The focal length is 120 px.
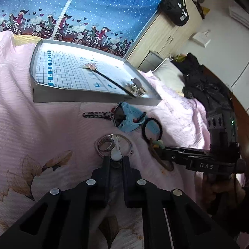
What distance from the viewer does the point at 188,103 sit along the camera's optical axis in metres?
0.62

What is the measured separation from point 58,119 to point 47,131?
1.17 inches

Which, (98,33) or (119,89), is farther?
(98,33)

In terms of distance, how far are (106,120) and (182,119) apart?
330 mm

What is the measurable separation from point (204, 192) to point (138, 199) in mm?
198

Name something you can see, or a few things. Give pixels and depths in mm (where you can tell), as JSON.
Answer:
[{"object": "black hair tie", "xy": [153, 128]}, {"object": "blue watch", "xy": [126, 120], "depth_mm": 194}, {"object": "pink bedspread", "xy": [9, 115]}, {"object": "black chain", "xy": [95, 115]}]

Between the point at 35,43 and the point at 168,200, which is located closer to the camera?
the point at 168,200

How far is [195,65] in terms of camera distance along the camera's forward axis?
1.03 metres

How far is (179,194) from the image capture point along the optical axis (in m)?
0.06

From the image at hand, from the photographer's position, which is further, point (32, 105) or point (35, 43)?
point (35, 43)

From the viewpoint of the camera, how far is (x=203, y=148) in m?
0.36

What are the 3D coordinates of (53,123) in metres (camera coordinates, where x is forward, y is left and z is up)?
(0.136, 0.094, 0.002)

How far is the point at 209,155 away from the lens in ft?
0.54

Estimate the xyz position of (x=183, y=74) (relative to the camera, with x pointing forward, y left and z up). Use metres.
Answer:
(0.936, -0.558, 0.469)

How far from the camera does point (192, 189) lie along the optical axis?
0.18 meters

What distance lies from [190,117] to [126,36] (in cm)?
95.9

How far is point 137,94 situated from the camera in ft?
1.01

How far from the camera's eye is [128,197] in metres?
0.07
